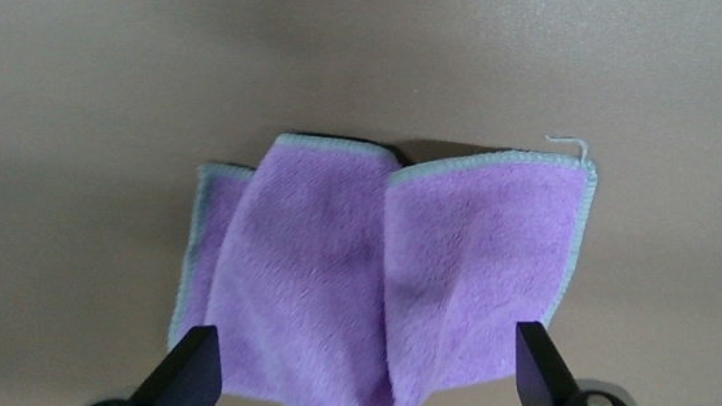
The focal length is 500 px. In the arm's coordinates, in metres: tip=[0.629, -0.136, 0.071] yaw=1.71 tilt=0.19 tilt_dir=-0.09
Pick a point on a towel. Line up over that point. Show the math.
Towel: at (388, 276)
Going straight down, the gripper lands at: (380, 261)
Offset right in the image ≈ 0.004 m
Offset up in the image ≈ -0.004 m
Image right, in the arm's axes = (cos(yaw), sin(yaw)) = (cos(1.71), sin(1.71)) = (-0.139, 0.990)
Image up, in the arm's axes = (-sin(yaw), cos(yaw)) = (-0.990, -0.139)
Move = offset right × image right + offset up × image up = 0.004 × (-0.139, 0.990) + (-0.004) × (-0.990, -0.139) = (0.003, 0.005) m
New position = tip + move = (0.629, -0.136) + (0.003, 0.005) = (0.632, -0.131) m
Length of the move = √(0.003² + 0.005²) = 0.006 m
Lined up to begin with (within 0.02 m)? 0.006 < 0.02, so yes
